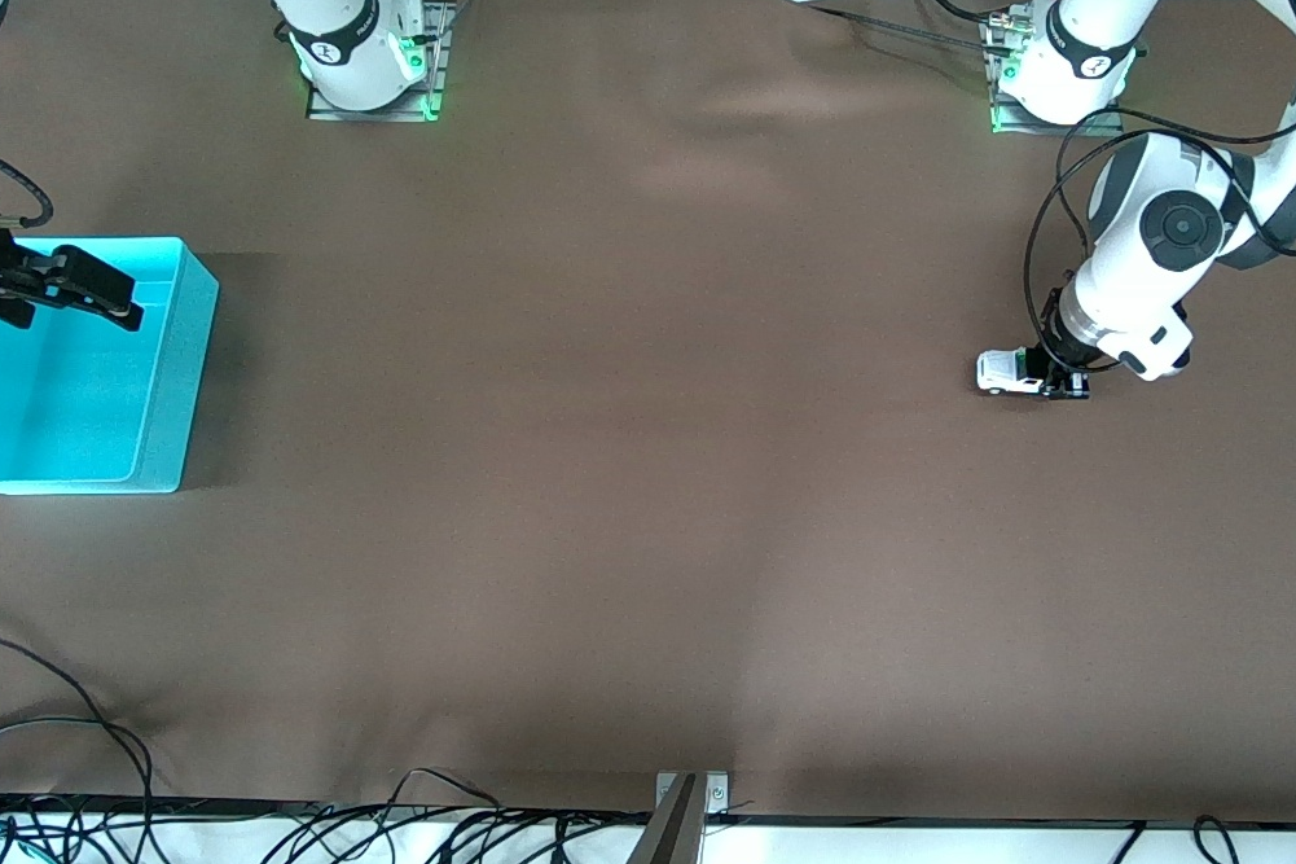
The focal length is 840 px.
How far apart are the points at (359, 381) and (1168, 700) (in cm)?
107.9
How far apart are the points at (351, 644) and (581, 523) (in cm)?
30.5
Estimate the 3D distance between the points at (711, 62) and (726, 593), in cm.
78.1
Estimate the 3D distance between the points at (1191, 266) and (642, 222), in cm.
70.9
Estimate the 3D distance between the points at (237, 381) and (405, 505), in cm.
29.4
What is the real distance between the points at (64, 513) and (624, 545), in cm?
70.9
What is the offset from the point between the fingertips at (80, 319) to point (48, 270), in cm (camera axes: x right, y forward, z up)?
4.9, -9.8, 2.4
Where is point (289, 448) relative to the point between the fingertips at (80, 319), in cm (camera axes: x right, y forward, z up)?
-2.0, 38.9, -12.4
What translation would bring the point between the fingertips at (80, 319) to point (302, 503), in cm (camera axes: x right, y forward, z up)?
0.8, 36.7, -19.2
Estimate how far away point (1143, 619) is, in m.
1.023
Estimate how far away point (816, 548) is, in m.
1.048
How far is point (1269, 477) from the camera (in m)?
1.077
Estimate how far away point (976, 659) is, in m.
1.006
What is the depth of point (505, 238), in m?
1.188
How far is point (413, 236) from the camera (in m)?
1.187
